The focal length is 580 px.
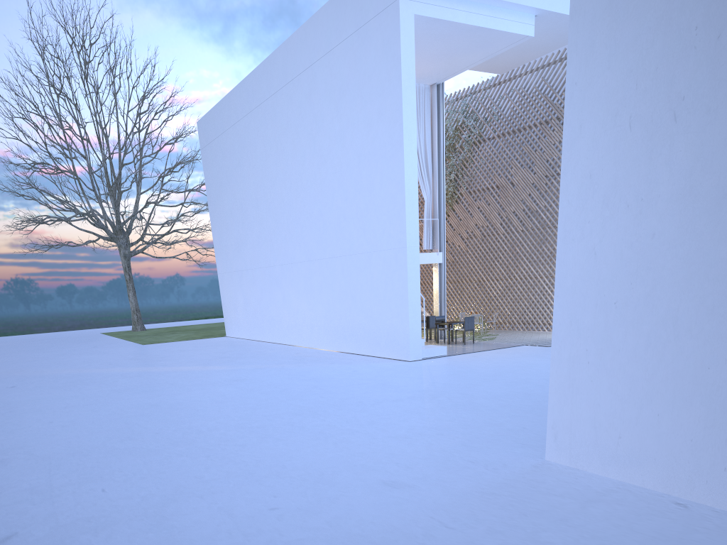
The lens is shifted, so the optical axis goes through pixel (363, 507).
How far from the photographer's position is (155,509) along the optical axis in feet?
9.74

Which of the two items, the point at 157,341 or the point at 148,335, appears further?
the point at 148,335

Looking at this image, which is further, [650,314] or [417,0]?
[417,0]

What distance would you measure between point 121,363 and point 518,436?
7.86 m

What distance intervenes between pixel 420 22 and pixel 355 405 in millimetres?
4915

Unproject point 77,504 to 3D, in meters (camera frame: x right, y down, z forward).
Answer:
(-1.52, -0.01, 3.12)

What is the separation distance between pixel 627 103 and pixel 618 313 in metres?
0.85

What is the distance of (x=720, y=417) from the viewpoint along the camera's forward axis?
2.46m

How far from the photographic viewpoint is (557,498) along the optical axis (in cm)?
279

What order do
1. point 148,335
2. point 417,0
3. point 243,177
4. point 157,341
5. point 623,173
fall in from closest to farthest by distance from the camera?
point 623,173, point 417,0, point 243,177, point 157,341, point 148,335

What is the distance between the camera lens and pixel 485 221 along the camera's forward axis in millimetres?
10846

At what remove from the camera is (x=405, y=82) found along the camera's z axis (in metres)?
6.61

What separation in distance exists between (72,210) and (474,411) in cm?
1534

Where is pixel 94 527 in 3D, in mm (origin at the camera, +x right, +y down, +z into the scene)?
(-1288, 97, 2792)

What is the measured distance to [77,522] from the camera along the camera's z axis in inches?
113

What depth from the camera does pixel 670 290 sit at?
8.26ft

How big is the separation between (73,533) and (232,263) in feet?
36.5

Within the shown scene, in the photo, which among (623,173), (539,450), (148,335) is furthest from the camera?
(148,335)

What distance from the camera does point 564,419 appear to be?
3.18 metres

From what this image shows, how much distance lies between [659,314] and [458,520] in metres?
1.27

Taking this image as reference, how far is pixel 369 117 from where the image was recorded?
724 centimetres

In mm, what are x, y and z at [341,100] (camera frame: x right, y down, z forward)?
(-294, -5344, 7669)

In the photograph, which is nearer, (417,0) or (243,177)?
(417,0)
